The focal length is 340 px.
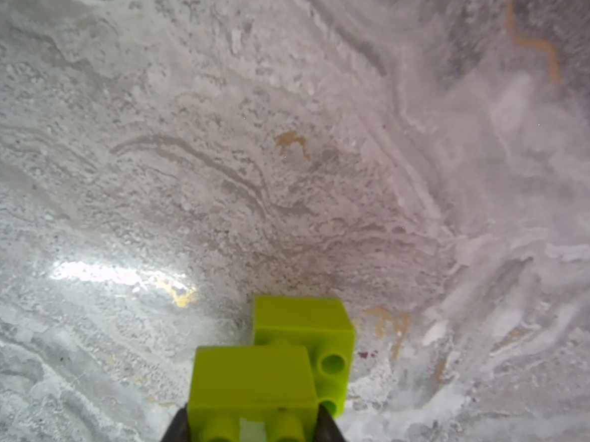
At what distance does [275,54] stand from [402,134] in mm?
45

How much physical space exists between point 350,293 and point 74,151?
0.103 meters

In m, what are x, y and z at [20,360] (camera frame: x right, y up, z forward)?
(-0.107, -0.051, 0.116)

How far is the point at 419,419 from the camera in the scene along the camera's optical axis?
0.479ft

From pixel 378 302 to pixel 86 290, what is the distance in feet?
0.346

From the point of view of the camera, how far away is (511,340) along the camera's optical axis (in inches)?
5.47

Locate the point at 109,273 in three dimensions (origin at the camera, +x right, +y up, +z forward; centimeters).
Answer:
(-6.6, -1.7, 11.1)

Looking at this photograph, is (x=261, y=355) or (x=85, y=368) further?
(x=85, y=368)

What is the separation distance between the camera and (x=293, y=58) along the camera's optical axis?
100mm

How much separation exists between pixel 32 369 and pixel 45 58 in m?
0.107

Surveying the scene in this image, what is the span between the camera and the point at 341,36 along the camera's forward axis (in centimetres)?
10.0

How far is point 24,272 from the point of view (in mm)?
106

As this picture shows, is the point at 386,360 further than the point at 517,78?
Yes

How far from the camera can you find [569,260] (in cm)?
13.2

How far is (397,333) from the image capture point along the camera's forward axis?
0.132 m

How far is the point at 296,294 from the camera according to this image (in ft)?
0.402

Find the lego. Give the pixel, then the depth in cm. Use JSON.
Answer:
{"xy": [255, 392], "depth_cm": 8.4}

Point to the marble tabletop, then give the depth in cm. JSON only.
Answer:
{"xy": [78, 147], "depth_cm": 9.8}

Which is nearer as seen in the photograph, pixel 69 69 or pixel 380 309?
pixel 69 69
